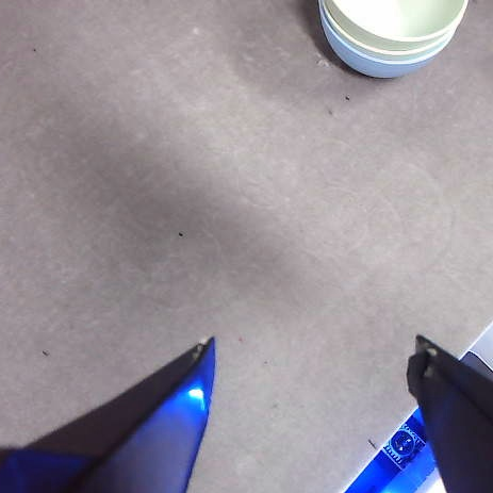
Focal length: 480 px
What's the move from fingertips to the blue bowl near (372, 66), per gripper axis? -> Right: 0.057 m, then up: 0.080 m, then forward: 0.398 m.
